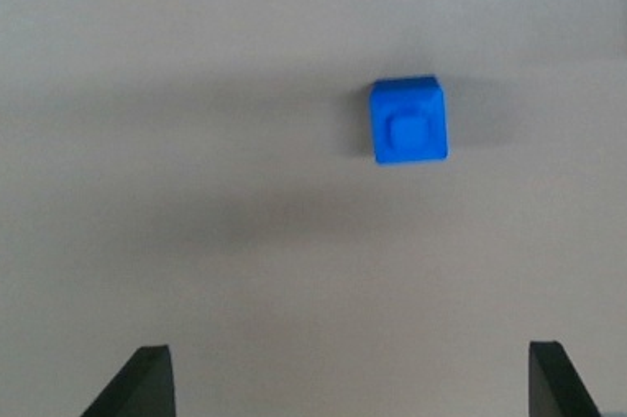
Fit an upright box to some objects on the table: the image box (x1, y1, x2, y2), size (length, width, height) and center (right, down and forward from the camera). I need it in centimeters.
blue cube: [369, 76, 448, 166], [5.0, 4.6, 7.4], [6.2, -6.2, 41.5] cm

